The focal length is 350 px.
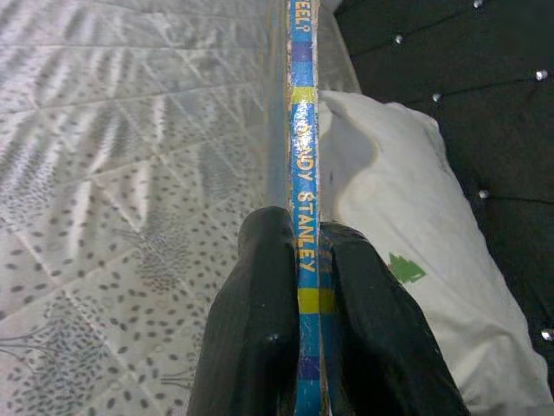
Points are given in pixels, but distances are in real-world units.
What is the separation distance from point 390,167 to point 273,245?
20.48 inches

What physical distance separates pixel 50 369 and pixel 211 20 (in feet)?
2.341

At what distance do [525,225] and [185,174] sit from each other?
0.594 meters

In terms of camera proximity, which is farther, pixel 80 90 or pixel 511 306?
pixel 511 306

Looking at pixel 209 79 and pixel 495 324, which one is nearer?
pixel 495 324

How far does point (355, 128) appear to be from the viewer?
61.9 cm

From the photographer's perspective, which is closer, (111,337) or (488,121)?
(111,337)

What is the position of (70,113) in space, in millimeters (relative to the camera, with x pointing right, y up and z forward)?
(-259, 114, 431)

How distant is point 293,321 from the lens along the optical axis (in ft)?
0.191

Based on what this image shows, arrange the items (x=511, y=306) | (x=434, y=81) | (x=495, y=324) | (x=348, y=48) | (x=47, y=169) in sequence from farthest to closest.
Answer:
(x=348, y=48) → (x=434, y=81) → (x=511, y=306) → (x=495, y=324) → (x=47, y=169)

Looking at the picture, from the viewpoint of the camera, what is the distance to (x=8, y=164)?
0.357 m

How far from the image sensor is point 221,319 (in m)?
0.062

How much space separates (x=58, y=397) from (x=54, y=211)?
17.6 cm

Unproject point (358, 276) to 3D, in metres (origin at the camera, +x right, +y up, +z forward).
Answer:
(0.015, -0.014, 0.068)

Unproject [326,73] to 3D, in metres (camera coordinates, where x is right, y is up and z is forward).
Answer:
(0.130, 0.371, 0.983)

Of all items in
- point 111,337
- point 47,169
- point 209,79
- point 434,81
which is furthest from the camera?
point 434,81

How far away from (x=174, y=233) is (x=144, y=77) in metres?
0.271

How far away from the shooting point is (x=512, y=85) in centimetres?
70.5

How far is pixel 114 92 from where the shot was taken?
0.491m

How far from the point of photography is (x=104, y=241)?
1.229 feet

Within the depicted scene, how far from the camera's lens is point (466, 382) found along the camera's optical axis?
0.438 meters

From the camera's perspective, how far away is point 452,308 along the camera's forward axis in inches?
17.38

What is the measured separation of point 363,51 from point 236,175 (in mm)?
769
